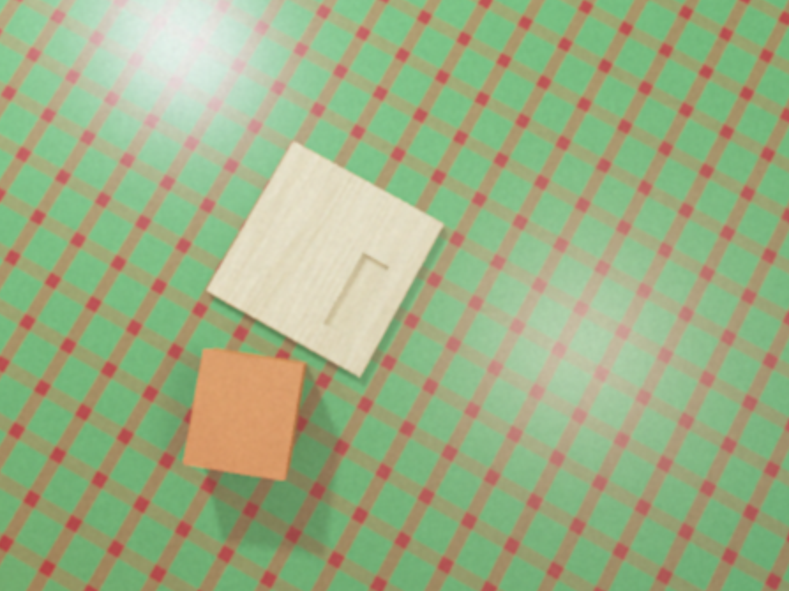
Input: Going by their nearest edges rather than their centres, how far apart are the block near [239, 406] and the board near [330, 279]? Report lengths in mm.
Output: About 10mm
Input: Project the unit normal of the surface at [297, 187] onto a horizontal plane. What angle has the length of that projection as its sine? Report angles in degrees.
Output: About 0°
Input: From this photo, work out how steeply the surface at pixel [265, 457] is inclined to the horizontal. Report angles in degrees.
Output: About 0°
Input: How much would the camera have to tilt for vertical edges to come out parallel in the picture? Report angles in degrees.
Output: About 84°
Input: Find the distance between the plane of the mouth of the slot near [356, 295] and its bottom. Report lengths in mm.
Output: About 7mm
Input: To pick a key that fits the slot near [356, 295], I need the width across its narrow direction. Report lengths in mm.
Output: About 23mm
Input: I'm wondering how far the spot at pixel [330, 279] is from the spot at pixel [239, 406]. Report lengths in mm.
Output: About 120mm
